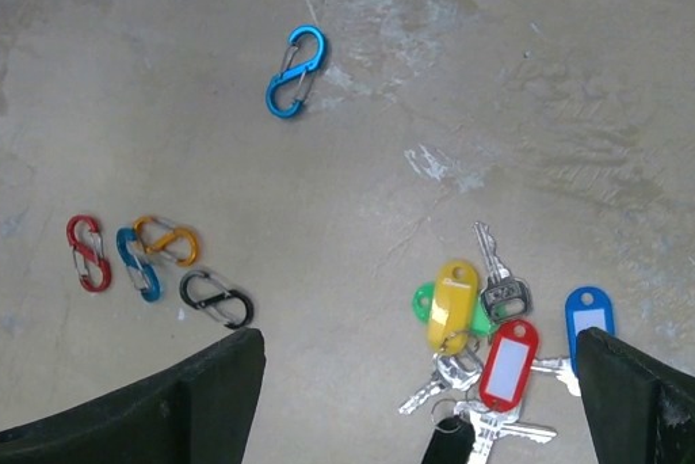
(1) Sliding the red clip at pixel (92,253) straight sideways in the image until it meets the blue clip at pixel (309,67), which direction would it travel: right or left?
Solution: Right.
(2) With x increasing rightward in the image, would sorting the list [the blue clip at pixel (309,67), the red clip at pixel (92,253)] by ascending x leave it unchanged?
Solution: No.
